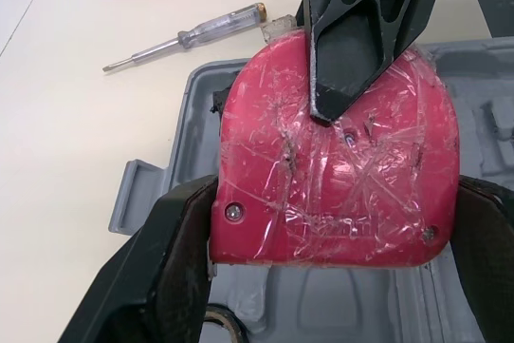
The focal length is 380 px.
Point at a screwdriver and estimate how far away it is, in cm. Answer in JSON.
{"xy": [249, 17], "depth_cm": 28.9}
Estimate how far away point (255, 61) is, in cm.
9.0
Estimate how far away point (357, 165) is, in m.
0.086
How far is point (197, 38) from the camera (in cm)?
29.1
